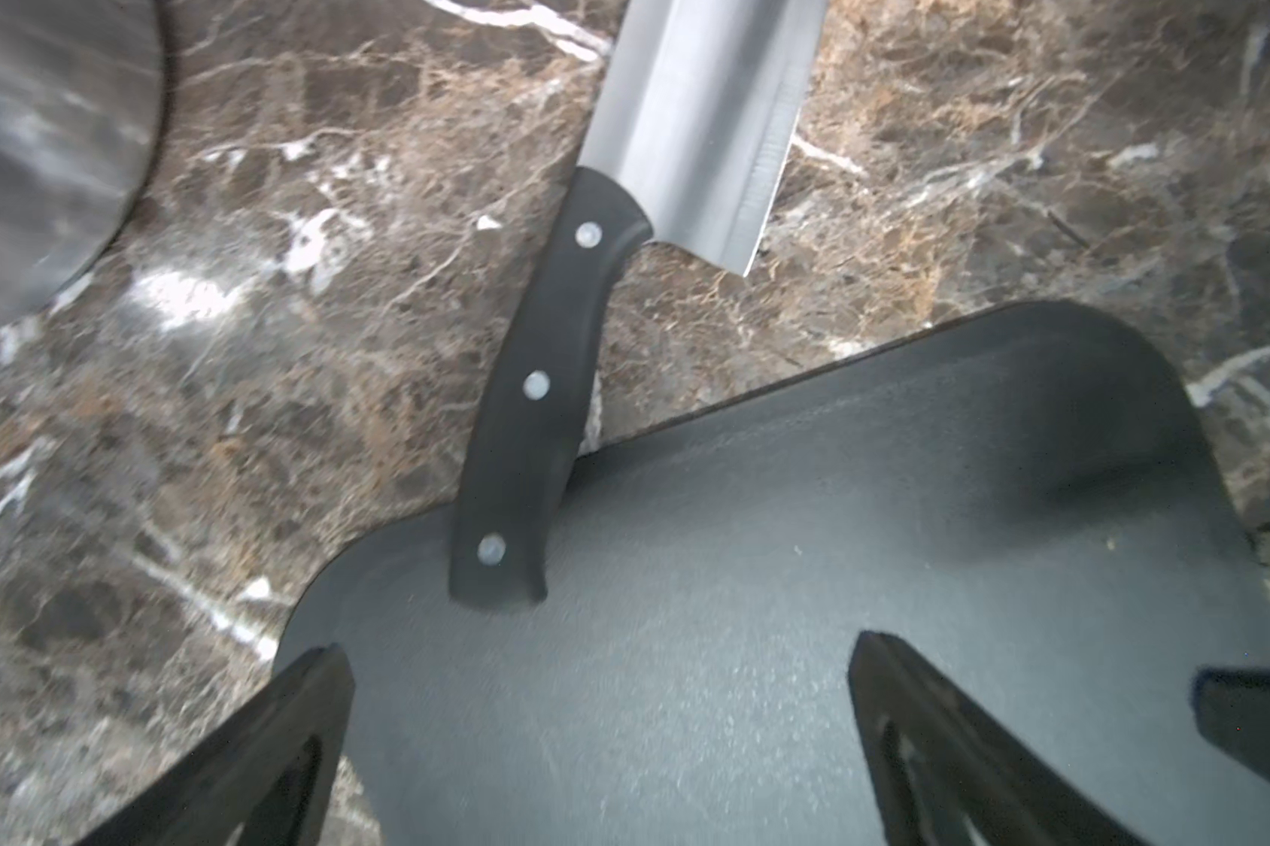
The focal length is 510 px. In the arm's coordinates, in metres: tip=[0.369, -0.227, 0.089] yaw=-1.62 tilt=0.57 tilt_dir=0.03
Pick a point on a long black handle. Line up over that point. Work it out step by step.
Long black handle: at (525, 440)
Where the gripper would land: (602, 569)
Gap right in the picture ≈ -0.022 m
Gap up in the picture ≈ 0.040 m
Picture right, in the arm's axes = (cos(yaw), sin(yaw)) = (cos(-1.62), sin(-1.62)) = (-0.049, -0.999)
Picture up, in the arm's axes = (-sin(yaw), cos(yaw)) = (0.999, -0.049)
Move = gap right * picture right + gap up * picture up = -0.022 * (-0.049, -0.999) + 0.040 * (0.999, -0.049) = (0.041, 0.020) m
Goal = tip + move = (0.369, -0.227) + (0.041, 0.020) = (0.410, -0.207) m
Distance to move = sqrt(0.041^2 + 0.020^2) = 0.046 m
Lined up to begin with (within 0.02 m)? 0.046 >= 0.02, so no
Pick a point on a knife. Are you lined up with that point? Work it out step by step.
Knife: at (696, 114)
Where the gripper would land: (602, 569)
Gap right in the picture ≈ 0.033 m
Gap up in the picture ≈ 0.141 m
Picture right, in the arm's axes = (cos(yaw), sin(yaw)) = (cos(-1.62), sin(-1.62)) = (-0.049, -0.999)
Picture up, in the arm's axes = (-sin(yaw), cos(yaw)) = (0.999, -0.049)
Move = gap right * picture right + gap up * picture up = 0.033 * (-0.049, -0.999) + 0.141 * (0.999, -0.049) = (0.139, -0.040) m
Goal = tip + move = (0.369, -0.227) + (0.139, -0.040) = (0.508, -0.267) m
Distance to move = sqrt(0.139^2 + (-0.040)^2) = 0.145 m
Lined up (within 0.02 m)? 0.145 >= 0.02, so no
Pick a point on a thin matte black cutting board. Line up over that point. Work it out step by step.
Thin matte black cutting board: at (971, 493)
Where the gripper would land: (602, 569)
Gap right in the picture ≈ 0.120 m
Gap up in the picture ≈ 0.023 m
Picture right, in the arm's axes = (cos(yaw), sin(yaw)) = (cos(-1.62), sin(-1.62)) = (-0.049, -0.999)
Picture up, in the arm's axes = (-sin(yaw), cos(yaw)) = (0.999, -0.049)
Move = gap right * picture right + gap up * picture up = 0.120 * (-0.049, -0.999) + 0.023 * (0.999, -0.049) = (0.017, -0.121) m
Goal = tip + move = (0.369, -0.227) + (0.017, -0.121) = (0.386, -0.348) m
Distance to move = sqrt(0.017^2 + (-0.121)^2) = 0.122 m
Lined up to begin with (within 0.02 m)? 0.122 >= 0.02, so no
